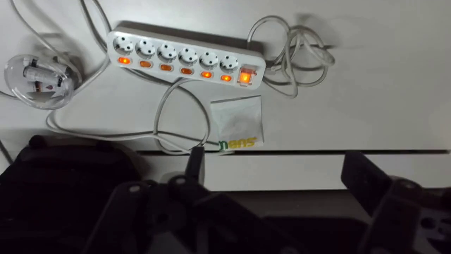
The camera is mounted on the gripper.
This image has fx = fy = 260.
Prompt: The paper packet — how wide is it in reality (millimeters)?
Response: 132 millimetres

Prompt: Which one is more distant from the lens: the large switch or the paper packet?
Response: the paper packet

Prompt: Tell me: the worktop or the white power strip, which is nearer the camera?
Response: the white power strip

